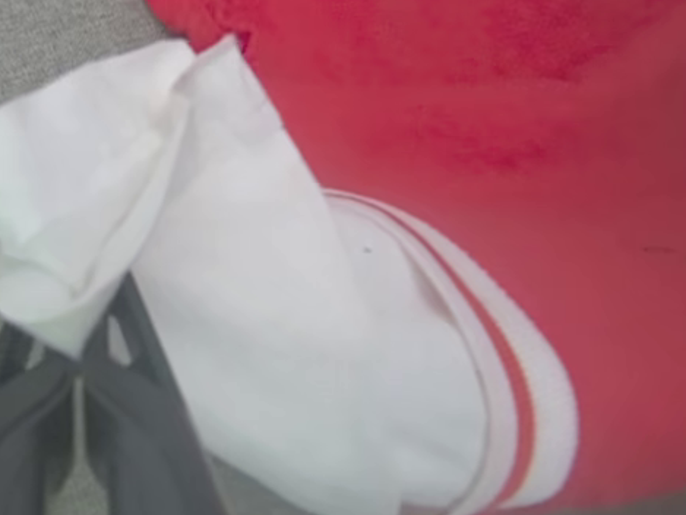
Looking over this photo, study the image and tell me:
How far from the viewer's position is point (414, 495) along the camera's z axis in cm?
12.9

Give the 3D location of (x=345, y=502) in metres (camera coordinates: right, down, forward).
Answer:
(0.000, 0.040, 0.125)

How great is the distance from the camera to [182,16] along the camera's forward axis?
0.189 meters

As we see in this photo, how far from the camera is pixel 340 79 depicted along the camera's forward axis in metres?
0.203

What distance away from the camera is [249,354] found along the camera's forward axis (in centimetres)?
11.0

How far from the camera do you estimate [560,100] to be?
0.762ft

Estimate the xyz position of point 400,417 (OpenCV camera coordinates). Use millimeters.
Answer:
(8, 25, 125)

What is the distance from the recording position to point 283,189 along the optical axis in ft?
0.372

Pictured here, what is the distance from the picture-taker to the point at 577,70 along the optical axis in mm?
238

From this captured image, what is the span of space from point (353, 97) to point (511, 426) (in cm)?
10.4

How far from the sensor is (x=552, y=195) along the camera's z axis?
226 millimetres

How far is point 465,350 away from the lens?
0.433 ft

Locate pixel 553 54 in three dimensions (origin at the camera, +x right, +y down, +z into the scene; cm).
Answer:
(6.0, -6.1, 23.7)
